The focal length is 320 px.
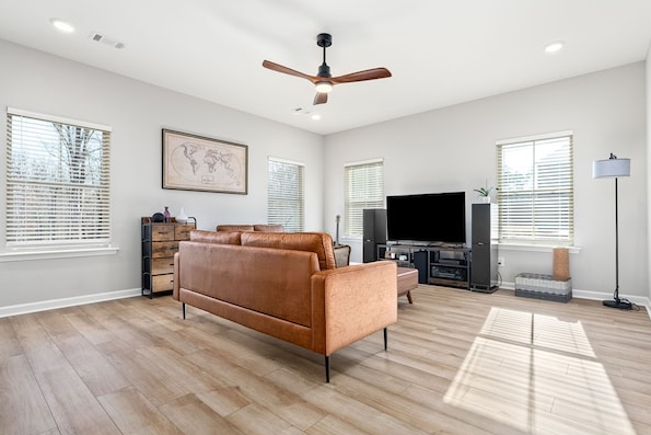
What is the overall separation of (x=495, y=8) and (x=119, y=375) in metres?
4.10

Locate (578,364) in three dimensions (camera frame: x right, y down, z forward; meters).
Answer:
(1.78, 1.03, 2.18)

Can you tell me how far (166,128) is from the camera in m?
4.70

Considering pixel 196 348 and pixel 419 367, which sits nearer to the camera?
pixel 419 367

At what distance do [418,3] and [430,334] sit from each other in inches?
113

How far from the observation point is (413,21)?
3026mm

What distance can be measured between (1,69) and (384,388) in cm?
480

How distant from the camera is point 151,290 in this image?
4129 millimetres

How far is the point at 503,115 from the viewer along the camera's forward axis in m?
4.72

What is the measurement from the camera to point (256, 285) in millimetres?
2391

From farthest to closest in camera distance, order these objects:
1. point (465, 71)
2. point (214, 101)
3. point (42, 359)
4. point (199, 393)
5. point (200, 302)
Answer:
point (214, 101), point (465, 71), point (200, 302), point (42, 359), point (199, 393)

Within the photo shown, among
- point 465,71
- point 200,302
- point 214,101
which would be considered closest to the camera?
point 200,302

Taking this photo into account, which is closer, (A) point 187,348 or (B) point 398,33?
(A) point 187,348

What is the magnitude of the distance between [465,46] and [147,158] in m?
4.22

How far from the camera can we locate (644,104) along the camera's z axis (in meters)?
3.69

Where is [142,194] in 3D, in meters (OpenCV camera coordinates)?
(-2.48, -0.31, 4.45)

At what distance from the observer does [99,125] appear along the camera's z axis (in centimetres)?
409

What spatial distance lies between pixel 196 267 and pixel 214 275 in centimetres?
36

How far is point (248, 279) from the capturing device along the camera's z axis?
2.46 metres

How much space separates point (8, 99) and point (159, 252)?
86.4 inches

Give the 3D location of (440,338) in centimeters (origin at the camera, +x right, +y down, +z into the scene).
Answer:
(99, 104, 271)

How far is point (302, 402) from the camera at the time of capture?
1760 mm

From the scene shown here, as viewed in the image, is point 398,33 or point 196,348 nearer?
point 196,348
